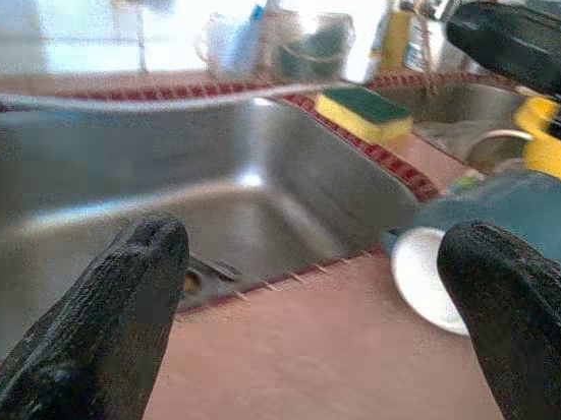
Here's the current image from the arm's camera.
measured depth of the spot at pixel (214,30) ... 510 mm
straight-line distance the spot at pixel (214,30) to the spot at pixel (250,264) ... 294 mm
camera range to the spot at pixel (250,264) ... 500 mm
nearest pick (the spot at pixel (55,5), the spot at pixel (167,334)) ... the spot at pixel (167,334)
depth reading for the spot at pixel (414,263) ... 226 mm
the spot at pixel (348,129)/the spot at pixel (245,210) farther from lens ... the spot at pixel (245,210)
point-to-point distance the spot at pixel (348,129)–the spot at pixel (167,334) ... 403 mm
the spot at pixel (414,263)–the spot at pixel (245,210) distance ... 379 mm
